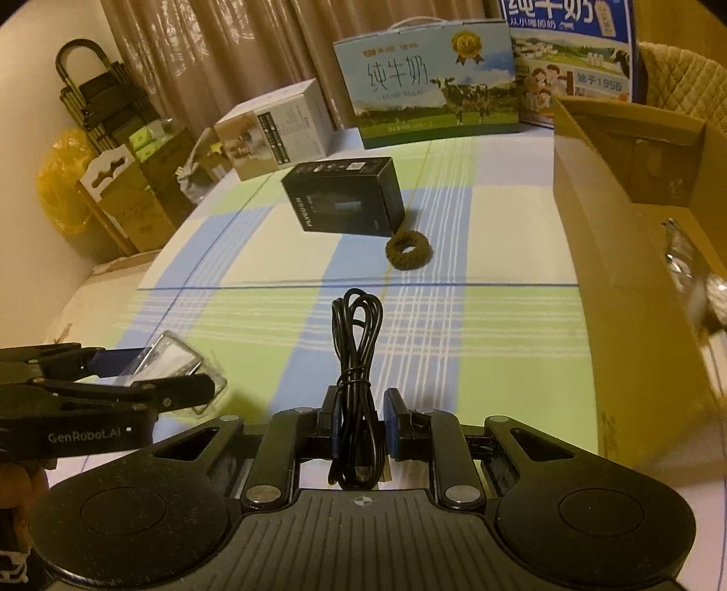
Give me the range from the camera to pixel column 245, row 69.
1.235 m
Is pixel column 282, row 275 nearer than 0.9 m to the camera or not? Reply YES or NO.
YES
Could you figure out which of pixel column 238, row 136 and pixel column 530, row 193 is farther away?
pixel column 238, row 136
